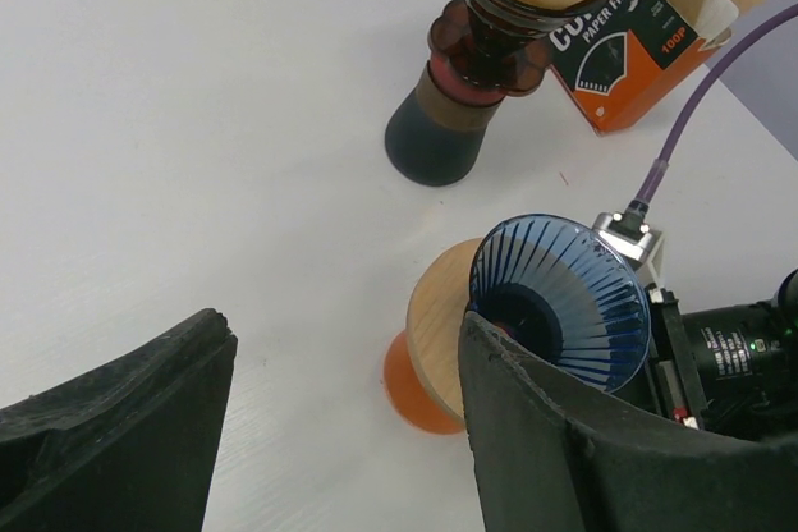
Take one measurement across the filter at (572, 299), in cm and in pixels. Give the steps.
Actual span ≈ 9.4 cm
Edges: (486, 238), (646, 352)
Span in the image = √((646 - 486)² + (352 - 238)²) = 196 px
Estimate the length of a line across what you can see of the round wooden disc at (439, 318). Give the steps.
Actual span ≈ 8.5 cm
Edges: (432, 399), (446, 251)
Span in the image = √((446 - 432)² + (399 - 251)²) = 149 px
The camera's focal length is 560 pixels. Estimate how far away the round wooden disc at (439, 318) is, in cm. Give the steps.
Distance = focal length · actual span / span in the image = 560 · 8.5 / 149 = 31.9 cm
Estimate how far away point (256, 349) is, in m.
0.422
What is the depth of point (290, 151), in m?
0.502
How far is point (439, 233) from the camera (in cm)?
49.9
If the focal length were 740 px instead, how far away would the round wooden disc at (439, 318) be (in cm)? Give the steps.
Distance = focal length · actual span / span in the image = 740 · 8.5 / 149 = 42.2 cm
